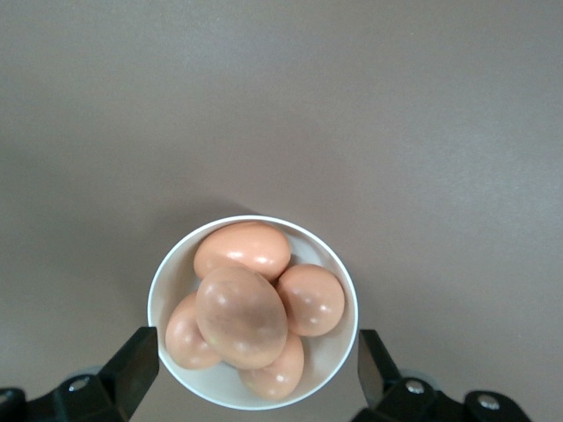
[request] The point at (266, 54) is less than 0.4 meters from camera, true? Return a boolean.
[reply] true
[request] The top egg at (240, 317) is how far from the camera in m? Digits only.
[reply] 0.160
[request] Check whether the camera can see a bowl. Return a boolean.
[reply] true
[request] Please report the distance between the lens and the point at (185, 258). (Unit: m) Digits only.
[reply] 0.199
